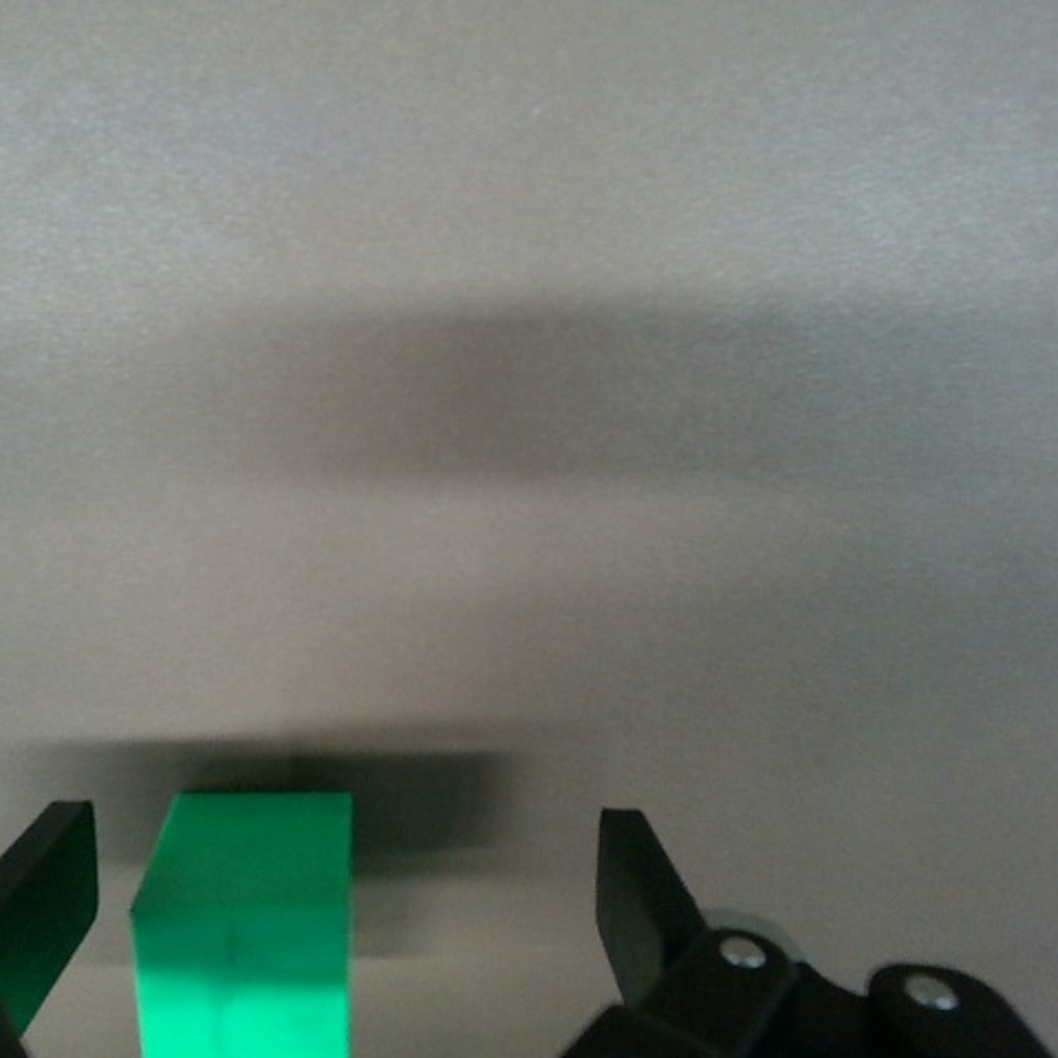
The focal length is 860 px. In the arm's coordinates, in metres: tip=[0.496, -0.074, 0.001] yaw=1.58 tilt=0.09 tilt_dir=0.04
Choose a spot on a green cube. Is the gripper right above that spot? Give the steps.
Green cube: pixel (243, 915)
Spot straight below the gripper: (349, 861)
Gap right in the image ≈ -0.015 m
Gap up in the image ≈ 0.007 m (as if seen from straight overhead; perspective puts the point's pixel below the landing spot)
Image right, in the arm's axes = (cos(yaw), sin(yaw)) = (cos(1.58), sin(1.58)) = (-0.009, 1.000)
Image up, in the arm's axes = (-sin(yaw), cos(yaw)) = (-1.000, -0.009)
Move = gap right × image right + gap up × image up = -0.015 × (-0.009, 1.000) + 0.007 × (-1.000, -0.009) = (-0.007, -0.015) m
New position = tip + move = (0.496, -0.074) + (-0.007, -0.015) = (0.489, -0.089) m
Length of the move = √((-0.007)² + (-0.015)²) = 0.017 m
Lined up (within 0.02 m)? 0.017 < 0.02, so yes
